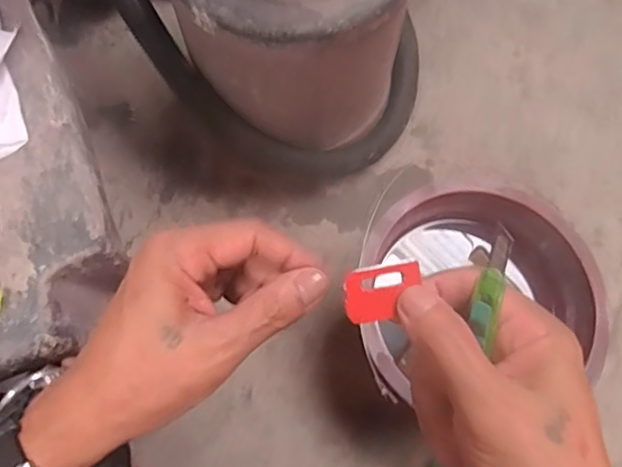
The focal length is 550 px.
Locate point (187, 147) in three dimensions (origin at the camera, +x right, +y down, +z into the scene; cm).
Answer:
(-20.1, -14.3, 89.4)

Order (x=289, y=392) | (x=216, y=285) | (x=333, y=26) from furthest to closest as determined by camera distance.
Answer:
(x=289, y=392), (x=333, y=26), (x=216, y=285)

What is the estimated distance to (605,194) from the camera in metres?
0.872

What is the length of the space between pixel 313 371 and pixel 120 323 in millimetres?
574

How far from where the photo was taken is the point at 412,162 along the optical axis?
0.887 meters

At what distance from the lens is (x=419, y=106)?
914mm

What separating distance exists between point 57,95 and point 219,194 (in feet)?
1.400

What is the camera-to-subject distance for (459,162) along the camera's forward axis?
2.948ft

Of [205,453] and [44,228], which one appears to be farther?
[205,453]

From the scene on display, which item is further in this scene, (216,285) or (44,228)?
(44,228)

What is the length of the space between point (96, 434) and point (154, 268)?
75 mm

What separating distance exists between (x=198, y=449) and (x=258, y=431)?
8.0 centimetres

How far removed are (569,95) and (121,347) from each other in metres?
0.903

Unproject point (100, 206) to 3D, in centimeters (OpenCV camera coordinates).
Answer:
(-17.3, -2.4, 45.9)

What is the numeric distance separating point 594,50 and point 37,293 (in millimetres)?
950

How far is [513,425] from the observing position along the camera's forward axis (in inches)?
9.12

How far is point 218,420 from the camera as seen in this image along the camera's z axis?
792 mm

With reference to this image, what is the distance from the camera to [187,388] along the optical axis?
0.258 m

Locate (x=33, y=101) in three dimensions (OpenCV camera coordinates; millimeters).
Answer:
(-245, -117, 480)

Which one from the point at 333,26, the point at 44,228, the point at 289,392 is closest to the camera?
the point at 44,228

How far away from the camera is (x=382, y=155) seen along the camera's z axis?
0.880 meters

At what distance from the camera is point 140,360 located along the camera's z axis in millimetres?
249

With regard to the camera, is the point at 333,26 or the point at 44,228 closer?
the point at 44,228
